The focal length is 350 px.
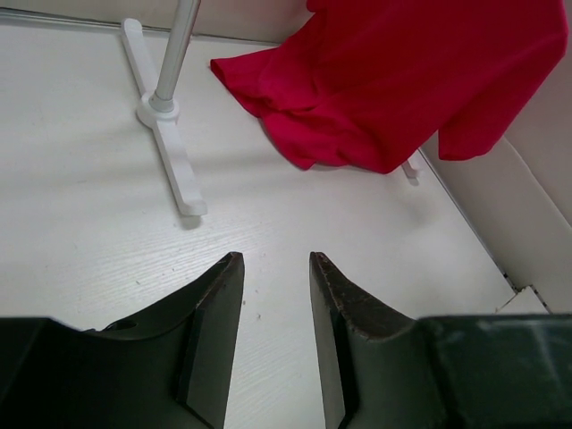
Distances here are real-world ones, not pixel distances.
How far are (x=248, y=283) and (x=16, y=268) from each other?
25.5 centimetres

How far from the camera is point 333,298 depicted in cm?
9.2

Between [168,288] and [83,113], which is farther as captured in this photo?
[83,113]

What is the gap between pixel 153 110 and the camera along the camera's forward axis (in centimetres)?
49.4

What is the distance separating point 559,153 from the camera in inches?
26.52

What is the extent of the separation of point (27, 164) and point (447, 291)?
2.213ft

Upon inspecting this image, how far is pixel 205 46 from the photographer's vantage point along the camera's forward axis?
0.658 meters

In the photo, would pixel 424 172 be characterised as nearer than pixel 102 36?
No

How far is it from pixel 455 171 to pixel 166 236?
2.278 ft

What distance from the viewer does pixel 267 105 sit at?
63.9 centimetres

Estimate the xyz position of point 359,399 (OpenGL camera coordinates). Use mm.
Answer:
(13, -33, -64)

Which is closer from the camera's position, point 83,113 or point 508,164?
point 83,113

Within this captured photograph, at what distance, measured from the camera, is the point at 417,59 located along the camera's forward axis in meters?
0.624

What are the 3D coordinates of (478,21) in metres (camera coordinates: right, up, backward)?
(0.295, 0.308, -0.537)

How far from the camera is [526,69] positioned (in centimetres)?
51.3

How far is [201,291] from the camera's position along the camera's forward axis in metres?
0.098

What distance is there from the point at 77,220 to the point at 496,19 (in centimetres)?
64.5

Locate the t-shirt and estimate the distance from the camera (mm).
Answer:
(402,80), 652 mm
